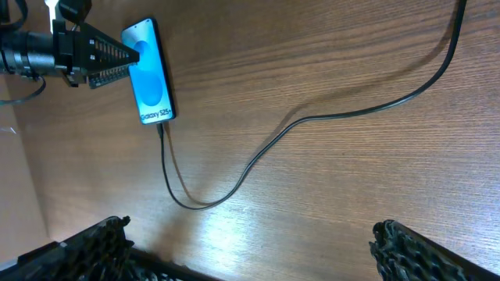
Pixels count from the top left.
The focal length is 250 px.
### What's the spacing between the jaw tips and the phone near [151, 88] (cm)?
Approximately 37.4 centimeters.

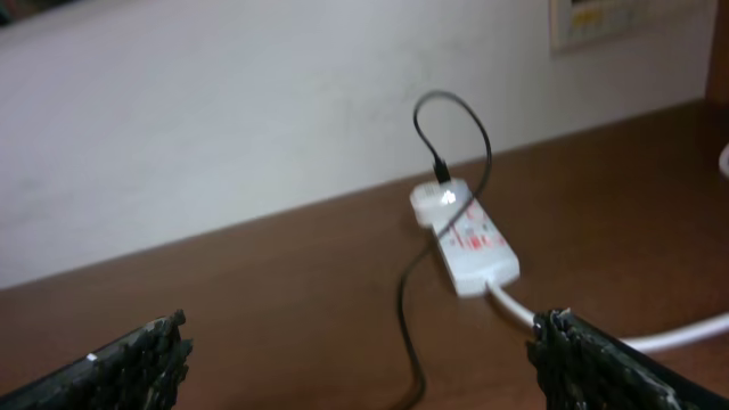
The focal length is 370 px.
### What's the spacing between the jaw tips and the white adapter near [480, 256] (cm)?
Approximately 29.2 centimeters.

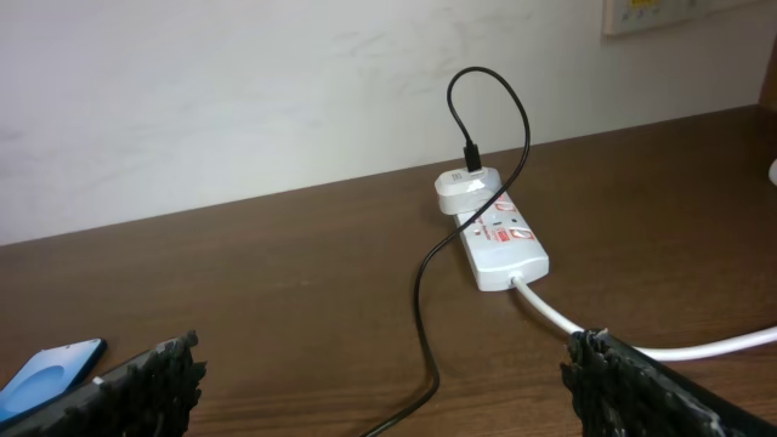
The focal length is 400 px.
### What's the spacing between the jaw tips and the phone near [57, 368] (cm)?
Approximately 41.5 centimeters.

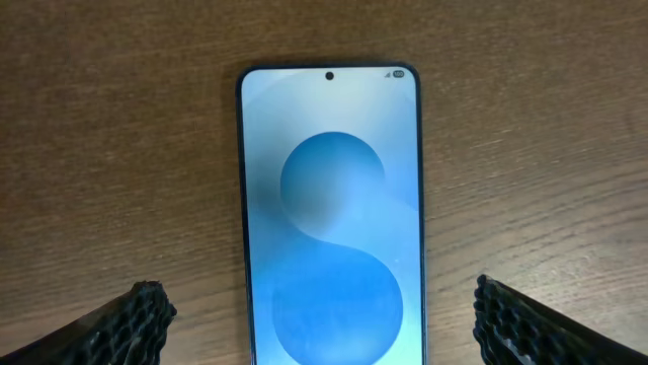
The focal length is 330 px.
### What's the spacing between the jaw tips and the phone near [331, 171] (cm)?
Approximately 5.4 centimeters.

